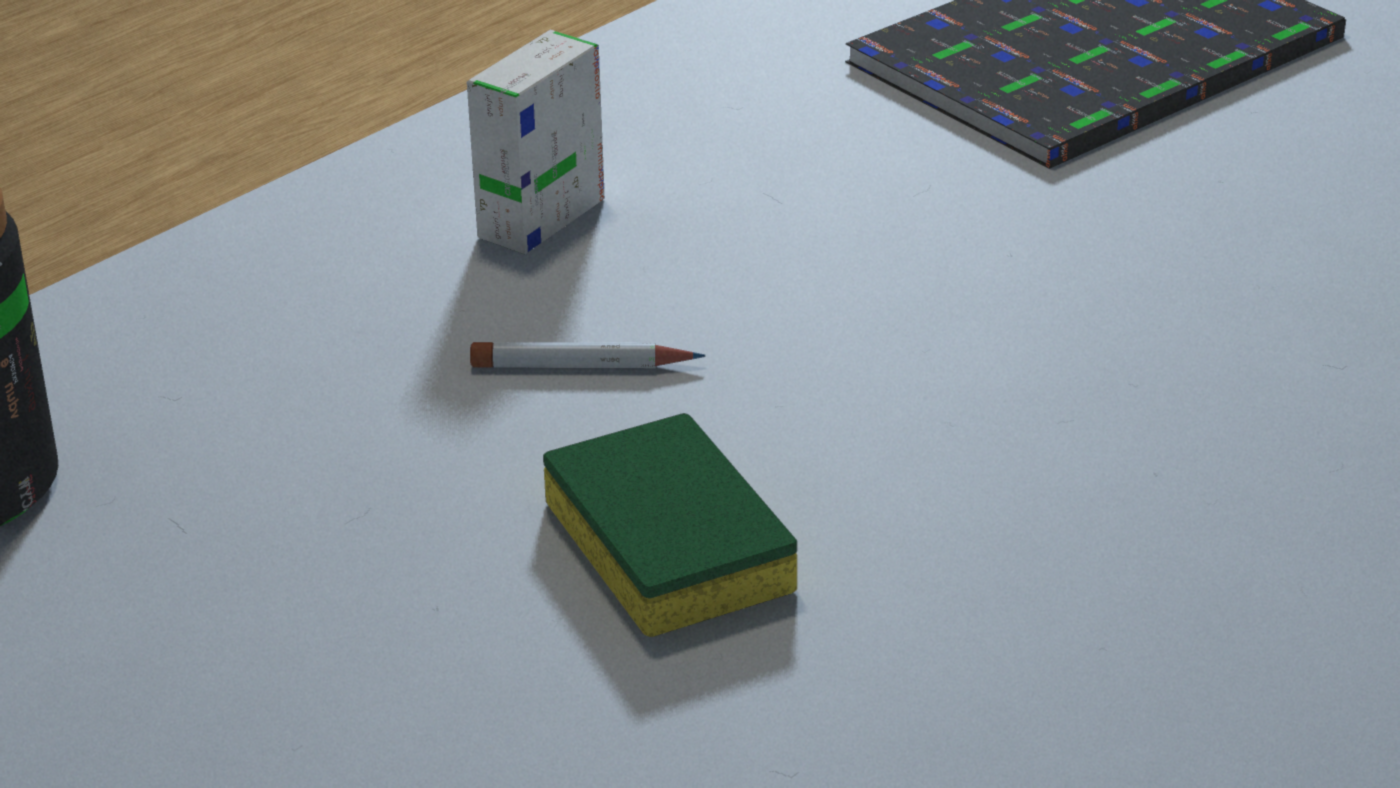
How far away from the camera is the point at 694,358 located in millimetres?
1261

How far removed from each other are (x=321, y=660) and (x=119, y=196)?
2.197 m

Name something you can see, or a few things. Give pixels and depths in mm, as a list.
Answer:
- marker (575, 355): 1258 mm
- book (1084, 62): 1485 mm

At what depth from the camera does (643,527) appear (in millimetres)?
1119

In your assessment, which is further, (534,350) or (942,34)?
(942,34)

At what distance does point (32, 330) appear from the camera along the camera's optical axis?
1.153m

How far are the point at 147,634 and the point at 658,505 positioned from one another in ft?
0.696

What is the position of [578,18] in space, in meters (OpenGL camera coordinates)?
(-0.157, 0.485, -3.569)

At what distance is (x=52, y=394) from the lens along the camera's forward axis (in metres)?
1.254

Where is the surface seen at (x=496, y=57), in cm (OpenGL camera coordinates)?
(-25.6, 42.4, -348.0)

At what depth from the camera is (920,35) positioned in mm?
1515

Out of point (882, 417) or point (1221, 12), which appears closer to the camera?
point (882, 417)

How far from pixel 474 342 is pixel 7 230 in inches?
9.00

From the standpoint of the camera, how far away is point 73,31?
3559 mm

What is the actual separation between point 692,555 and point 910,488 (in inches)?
4.95

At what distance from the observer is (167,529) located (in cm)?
116.7

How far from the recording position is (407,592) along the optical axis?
44.44 inches
